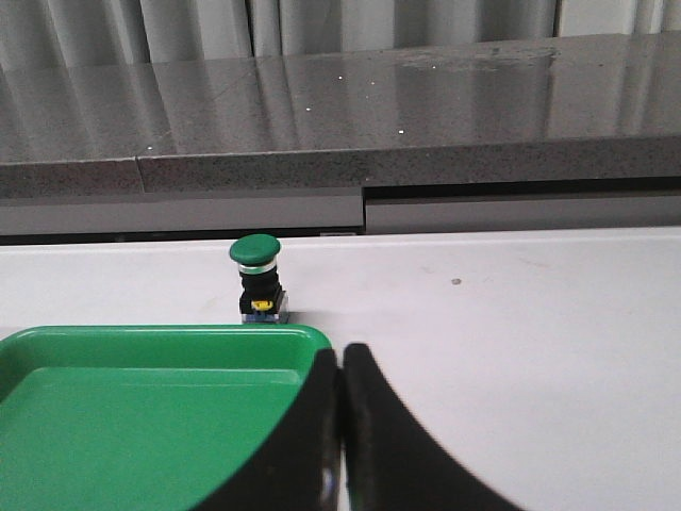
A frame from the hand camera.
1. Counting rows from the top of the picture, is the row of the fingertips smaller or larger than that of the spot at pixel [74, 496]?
Smaller.
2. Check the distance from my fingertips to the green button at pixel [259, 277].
Approximately 10.9 inches.
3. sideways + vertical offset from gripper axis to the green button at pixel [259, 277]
Left 2.5 inches and down 3.5 inches.
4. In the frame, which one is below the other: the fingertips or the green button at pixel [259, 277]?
The fingertips.
